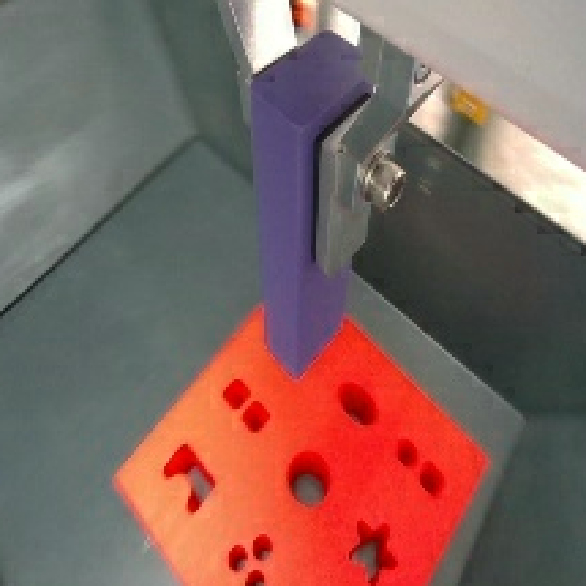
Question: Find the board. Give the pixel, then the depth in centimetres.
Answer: (208, 456), 36.5 cm

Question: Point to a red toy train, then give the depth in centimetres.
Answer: I can't see the red toy train here.

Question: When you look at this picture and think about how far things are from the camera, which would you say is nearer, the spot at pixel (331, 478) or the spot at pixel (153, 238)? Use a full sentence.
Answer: From the camera's viewpoint, the closer of the spot at pixel (331, 478) and the spot at pixel (153, 238) is the spot at pixel (331, 478).

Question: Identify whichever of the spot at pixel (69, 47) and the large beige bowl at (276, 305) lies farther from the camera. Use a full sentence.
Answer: I don't see any large beige bowl in this image.

